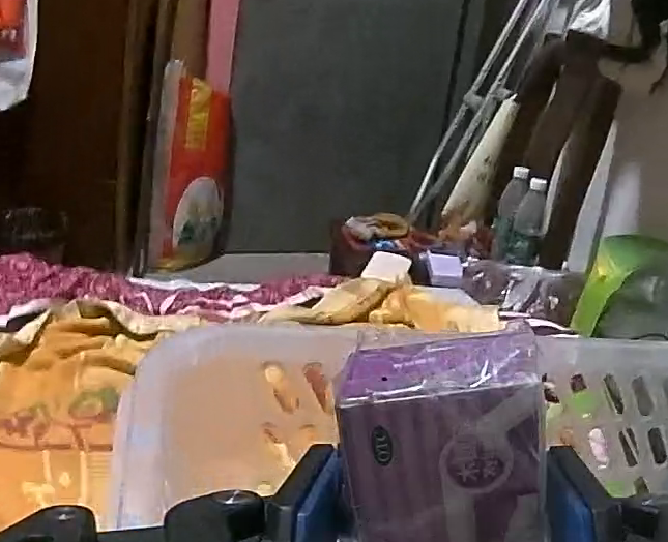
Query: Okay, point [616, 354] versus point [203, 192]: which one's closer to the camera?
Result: point [616, 354]
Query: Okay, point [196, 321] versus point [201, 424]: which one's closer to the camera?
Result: point [201, 424]
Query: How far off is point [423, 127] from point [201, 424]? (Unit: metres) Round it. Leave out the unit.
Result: 2.5
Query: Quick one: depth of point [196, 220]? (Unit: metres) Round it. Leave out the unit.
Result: 2.5
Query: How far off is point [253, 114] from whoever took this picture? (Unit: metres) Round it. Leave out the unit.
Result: 2.6
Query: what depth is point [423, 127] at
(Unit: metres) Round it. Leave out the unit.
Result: 2.7
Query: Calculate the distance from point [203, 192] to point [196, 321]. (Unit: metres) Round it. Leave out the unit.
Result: 1.4
